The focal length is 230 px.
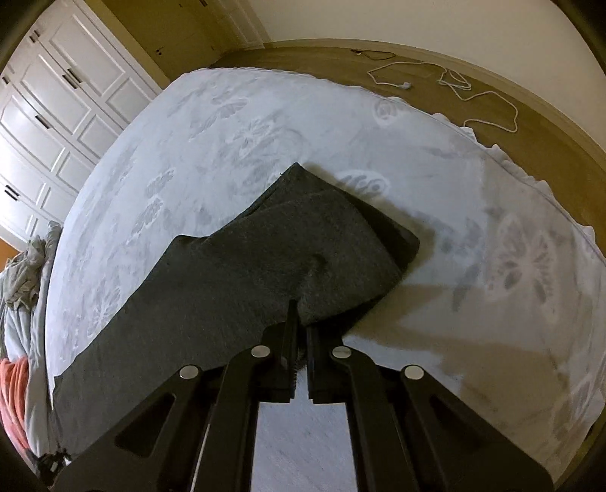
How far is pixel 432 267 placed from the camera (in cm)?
9.8

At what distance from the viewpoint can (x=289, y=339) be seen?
3.36 inches

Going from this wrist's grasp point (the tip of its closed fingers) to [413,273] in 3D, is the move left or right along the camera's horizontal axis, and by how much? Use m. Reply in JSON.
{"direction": "right", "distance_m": 0.051}

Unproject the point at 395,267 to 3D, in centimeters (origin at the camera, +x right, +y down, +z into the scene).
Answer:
(4.3, 1.0, 10.1)

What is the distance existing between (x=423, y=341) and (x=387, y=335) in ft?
0.056

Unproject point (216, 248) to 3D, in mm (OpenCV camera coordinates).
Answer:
(-56, 2, 146)

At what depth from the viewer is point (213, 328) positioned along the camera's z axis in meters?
0.127

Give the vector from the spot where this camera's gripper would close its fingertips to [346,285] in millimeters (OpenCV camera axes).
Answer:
(19, -18, -23)

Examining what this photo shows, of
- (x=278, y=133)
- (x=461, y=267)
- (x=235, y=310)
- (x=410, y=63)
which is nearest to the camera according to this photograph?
(x=461, y=267)

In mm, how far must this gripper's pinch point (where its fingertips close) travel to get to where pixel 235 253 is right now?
54

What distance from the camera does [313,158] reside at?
6.17 inches

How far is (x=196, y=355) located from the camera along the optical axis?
0.125 meters

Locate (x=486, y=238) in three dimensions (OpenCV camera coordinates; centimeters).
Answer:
(9.3, -0.4, 9.1)

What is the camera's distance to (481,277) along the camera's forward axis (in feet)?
0.279

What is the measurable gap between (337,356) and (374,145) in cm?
13.1

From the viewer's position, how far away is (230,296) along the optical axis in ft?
0.429

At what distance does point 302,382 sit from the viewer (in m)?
0.100

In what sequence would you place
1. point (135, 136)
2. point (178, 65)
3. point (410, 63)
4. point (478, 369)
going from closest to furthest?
point (478, 369)
point (135, 136)
point (410, 63)
point (178, 65)

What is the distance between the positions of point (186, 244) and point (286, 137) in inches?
4.68

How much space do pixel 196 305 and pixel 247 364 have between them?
0.084 metres

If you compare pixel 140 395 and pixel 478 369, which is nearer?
pixel 478 369

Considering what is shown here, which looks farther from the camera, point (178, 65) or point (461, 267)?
point (178, 65)

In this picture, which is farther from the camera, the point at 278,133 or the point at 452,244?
the point at 278,133

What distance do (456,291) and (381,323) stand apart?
0.039 meters

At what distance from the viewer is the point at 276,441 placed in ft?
0.286

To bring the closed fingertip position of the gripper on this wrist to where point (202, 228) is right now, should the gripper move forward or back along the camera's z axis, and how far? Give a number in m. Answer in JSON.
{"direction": "forward", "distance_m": 0.043}

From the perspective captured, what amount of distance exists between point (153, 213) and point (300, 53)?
1905mm
